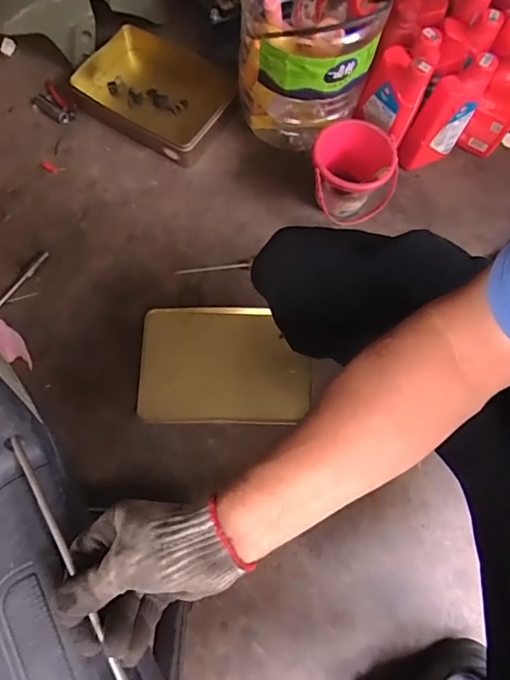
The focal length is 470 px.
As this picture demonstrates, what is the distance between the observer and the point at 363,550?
78.3 cm

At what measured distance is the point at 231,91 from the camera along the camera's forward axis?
1155mm

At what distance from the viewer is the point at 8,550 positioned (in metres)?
0.371

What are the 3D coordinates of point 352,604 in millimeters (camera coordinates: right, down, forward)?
(154, 418, 755)

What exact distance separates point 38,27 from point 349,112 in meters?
0.699

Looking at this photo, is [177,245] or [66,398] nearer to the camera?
[66,398]

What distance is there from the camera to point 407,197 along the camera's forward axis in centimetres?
99.8

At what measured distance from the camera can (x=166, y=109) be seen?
3.529 ft

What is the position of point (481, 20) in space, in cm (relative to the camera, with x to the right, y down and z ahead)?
(44.9, -63.6, 91.7)

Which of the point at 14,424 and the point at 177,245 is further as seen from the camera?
the point at 177,245

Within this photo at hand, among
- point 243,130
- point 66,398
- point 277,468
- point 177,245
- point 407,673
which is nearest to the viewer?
point 277,468

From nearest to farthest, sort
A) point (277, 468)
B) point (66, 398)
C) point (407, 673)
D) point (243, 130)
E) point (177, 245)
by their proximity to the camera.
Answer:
point (277, 468), point (407, 673), point (66, 398), point (177, 245), point (243, 130)

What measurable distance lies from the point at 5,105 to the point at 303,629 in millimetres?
1214

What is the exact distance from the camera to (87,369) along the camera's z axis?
851 mm

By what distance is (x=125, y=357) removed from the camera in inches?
34.13

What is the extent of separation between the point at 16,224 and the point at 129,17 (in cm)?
56.9

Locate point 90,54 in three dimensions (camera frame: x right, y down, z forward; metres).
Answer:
(-0.374, -0.647, 1.036)

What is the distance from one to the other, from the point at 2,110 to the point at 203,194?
0.518m

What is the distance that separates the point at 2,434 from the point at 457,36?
1.036 m

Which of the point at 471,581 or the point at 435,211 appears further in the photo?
the point at 435,211

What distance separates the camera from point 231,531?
0.330 metres

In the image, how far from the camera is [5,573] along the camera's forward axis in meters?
0.366

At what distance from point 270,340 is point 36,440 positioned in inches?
21.01
